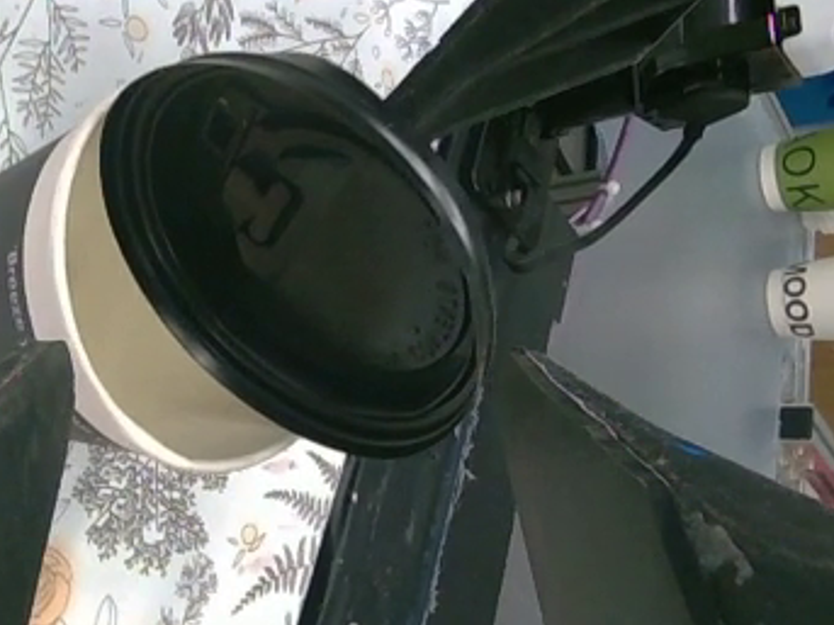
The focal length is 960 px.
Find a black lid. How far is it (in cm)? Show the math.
Location: (295, 239)
Edges: (151, 73), (455, 421)
Size in pixels = sqrt((455 - 151)^2 + (421 - 73)^2) = 462 px
Actual size: about 8.5 cm
Distance = focal length * actual size / size in pixels = 960 * 8.5 / 462 = 17.7 cm
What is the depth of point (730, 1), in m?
0.436
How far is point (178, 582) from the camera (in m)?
0.323
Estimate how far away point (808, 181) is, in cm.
83.6
